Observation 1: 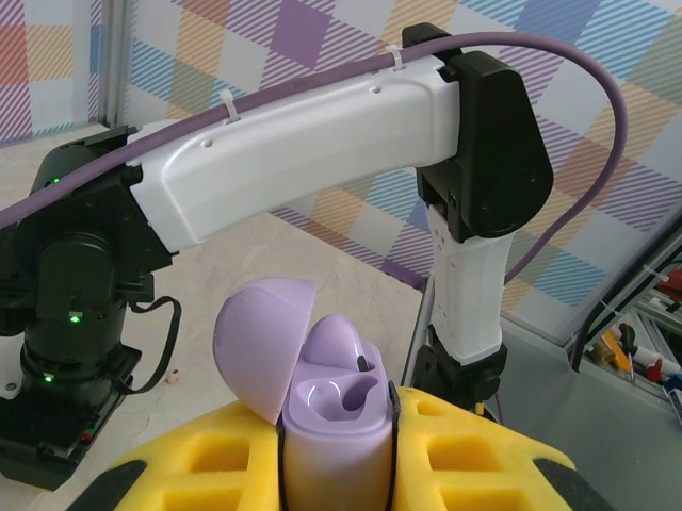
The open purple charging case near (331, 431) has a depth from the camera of 6.7 cm.
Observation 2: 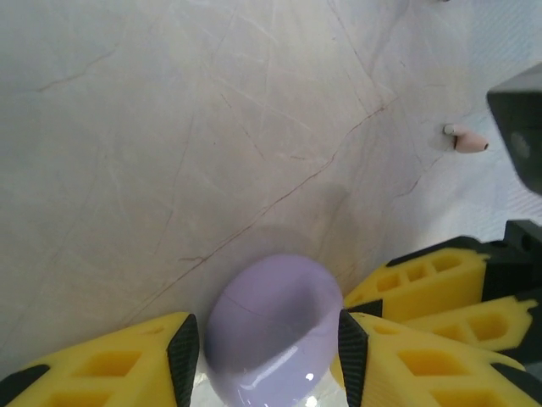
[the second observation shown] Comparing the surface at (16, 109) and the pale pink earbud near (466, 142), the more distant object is the pale pink earbud near (466, 142).
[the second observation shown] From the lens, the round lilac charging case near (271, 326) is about 9.2 cm away.
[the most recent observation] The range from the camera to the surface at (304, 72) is 10.4 cm.
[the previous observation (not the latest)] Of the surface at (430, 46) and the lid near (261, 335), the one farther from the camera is the surface at (430, 46).
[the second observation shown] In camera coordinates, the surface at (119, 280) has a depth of 7.8 cm.
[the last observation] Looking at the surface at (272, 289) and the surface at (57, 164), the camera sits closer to the surface at (57, 164).
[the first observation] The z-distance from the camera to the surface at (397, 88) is 22.1 cm.
